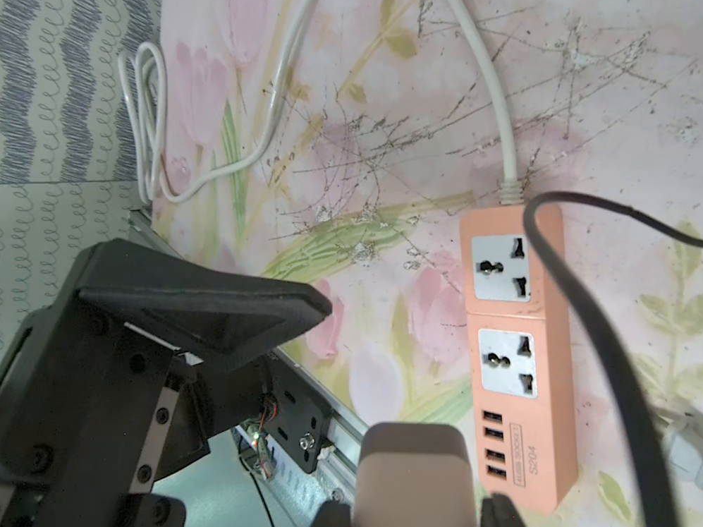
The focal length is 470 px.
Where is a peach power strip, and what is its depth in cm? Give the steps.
Position in the image: (512, 298)
Endpoints: (510, 206), (530, 509)
Apparent size = √((530 − 510)² + (509 − 206)²) = 304 px
Real size ≈ 15.8 cm
Depth = focal length × real size ÷ apparent size = 470 × 15.8 ÷ 304 = 24.4 cm
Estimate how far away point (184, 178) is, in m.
0.528
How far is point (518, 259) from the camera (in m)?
0.254
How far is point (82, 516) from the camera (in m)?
0.151
